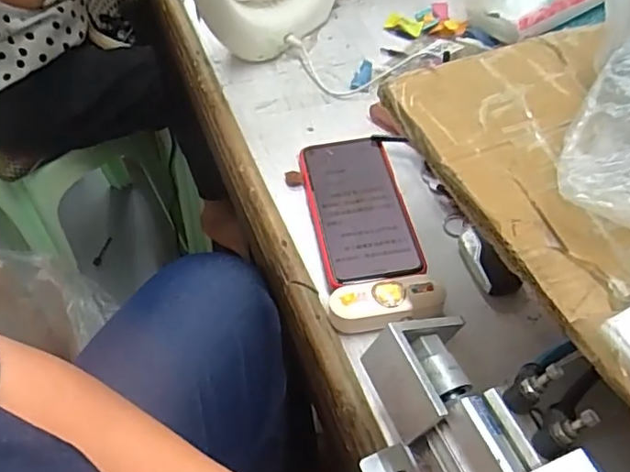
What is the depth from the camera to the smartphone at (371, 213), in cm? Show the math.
Opposite edges: (344, 141), (378, 280)
True size parallel to the image plane: about 12.0 cm
Size in the image = sqrt((378 - 344)^2 + (280 - 141)^2) = 143 px
Focal length: about 560 px
Distance from the camera = focal length * true size / size in the image = 560 * 12.0 / 143 = 47.0 cm
